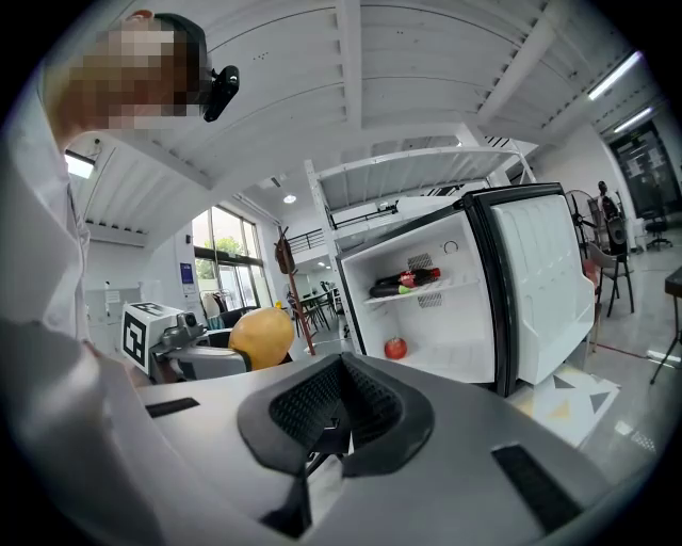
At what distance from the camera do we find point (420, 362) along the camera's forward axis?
47.8cm

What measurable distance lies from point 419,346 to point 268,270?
247.40 inches

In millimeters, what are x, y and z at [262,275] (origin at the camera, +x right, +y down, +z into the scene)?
(-3079, 104, 5898)

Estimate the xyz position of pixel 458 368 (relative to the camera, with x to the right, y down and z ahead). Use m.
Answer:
(0.343, 0.280, 0.370)

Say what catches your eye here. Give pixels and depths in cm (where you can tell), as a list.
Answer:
- orange fruit (261,337): 14.3 cm
- small black fridge (510,308)
- red tomato (395,348): 53.3 cm

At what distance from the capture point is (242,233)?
5.221 meters

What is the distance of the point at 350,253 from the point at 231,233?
18.712ft

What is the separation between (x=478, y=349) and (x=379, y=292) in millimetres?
385

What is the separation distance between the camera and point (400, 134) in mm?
1503

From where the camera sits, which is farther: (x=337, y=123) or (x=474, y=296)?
(x=337, y=123)

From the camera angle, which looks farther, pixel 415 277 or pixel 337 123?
pixel 337 123

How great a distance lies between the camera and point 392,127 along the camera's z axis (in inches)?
55.70

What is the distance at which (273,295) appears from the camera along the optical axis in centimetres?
594.5

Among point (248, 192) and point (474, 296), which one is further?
point (248, 192)

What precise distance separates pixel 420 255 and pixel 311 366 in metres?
0.567

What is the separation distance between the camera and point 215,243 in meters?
3.866

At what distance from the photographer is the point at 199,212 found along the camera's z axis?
174.5 cm

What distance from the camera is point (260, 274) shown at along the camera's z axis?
5780mm
